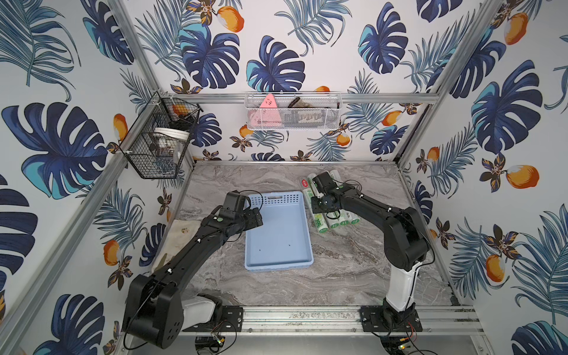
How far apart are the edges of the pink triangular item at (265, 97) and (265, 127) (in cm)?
12.0
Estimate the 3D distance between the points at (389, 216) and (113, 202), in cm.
82.4
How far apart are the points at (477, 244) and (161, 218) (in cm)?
125.3
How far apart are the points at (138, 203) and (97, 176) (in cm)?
20.9
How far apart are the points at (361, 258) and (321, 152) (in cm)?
60.5
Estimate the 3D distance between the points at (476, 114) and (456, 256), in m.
0.537
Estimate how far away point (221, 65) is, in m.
0.873
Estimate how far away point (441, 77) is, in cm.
91.0
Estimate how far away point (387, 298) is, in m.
0.667
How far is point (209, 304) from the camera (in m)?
0.631
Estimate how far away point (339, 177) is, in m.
1.133
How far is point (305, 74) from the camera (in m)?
0.915
